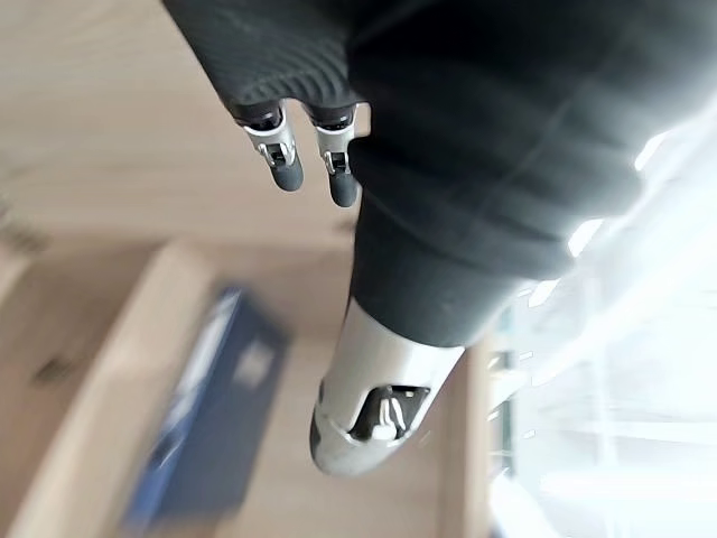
How far off is the surface at column 465, row 98 from whoever took this picture, in centimetres? Reply in plain English.
5.5 cm, roughly.
If you stretched a string from the surface at column 58, row 47 straight to the surface at column 131, row 498, how long would it be, in centimetres? Reply in plain English.
Around 44.8 cm, point to point.
From the camera, how far is the surface at column 58, row 47, in centimetres? Reply in plain English.
28.2 cm from the camera.
Roughly how far is the surface at column 43, row 469 from the surface at column 587, row 175 in the actual scene, in centimetres? Reply in plain English.
Just about 45.5 cm.
how much further back is the surface at column 133, row 512 compared to the surface at column 43, row 469
(in centimetres) Reply in plain English.
Around 7.8 cm deeper.
